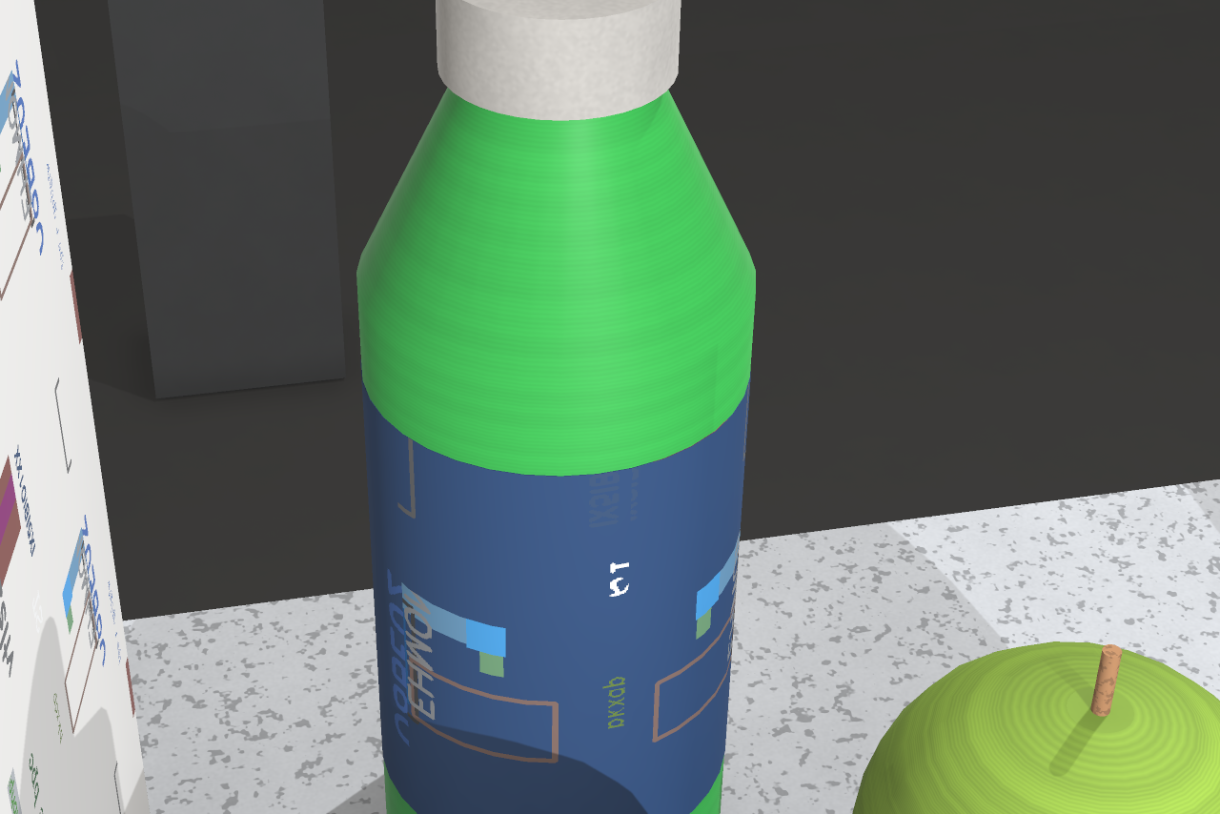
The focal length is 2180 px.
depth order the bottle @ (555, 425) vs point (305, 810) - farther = point (305, 810)
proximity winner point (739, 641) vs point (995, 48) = point (739, 641)
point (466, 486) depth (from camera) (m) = 0.279
